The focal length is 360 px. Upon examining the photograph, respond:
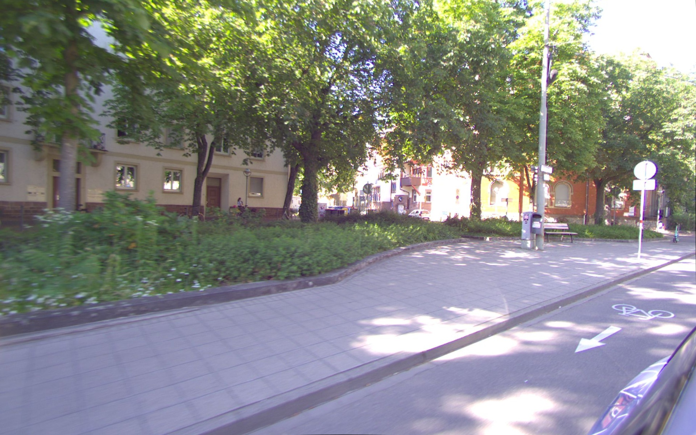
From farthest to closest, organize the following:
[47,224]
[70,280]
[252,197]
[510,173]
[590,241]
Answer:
[510,173]
[252,197]
[590,241]
[47,224]
[70,280]

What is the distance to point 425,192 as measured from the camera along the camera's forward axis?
57.4m

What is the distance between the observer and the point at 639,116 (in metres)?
20.5

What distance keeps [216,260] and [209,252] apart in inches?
7.5

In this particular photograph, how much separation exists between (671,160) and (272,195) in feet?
86.8

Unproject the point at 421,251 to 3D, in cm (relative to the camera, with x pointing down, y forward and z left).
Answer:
(106, 1033, -224)

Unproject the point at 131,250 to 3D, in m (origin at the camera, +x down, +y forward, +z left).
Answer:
(0.55, 5.53, 3.26)

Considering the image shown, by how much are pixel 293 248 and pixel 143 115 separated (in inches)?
181

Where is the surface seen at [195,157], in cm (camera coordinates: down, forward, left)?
(-391, 2639, 1084)

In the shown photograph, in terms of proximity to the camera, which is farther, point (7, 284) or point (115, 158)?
point (115, 158)

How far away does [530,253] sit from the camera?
11.3 m

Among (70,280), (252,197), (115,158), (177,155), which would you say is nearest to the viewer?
(70,280)

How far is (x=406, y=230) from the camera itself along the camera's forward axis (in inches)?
478

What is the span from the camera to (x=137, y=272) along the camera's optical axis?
5.28m

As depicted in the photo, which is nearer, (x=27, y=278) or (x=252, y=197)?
(x=27, y=278)

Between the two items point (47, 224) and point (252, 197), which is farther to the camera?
point (252, 197)

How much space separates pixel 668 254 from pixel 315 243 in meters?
14.6

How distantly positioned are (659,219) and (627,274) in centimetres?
3495

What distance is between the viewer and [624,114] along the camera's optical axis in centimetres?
2148

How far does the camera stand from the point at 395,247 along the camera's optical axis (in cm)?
1000

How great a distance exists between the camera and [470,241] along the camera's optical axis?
13.7 metres

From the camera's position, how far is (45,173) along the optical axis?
1923 cm

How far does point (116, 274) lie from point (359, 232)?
5.58 m
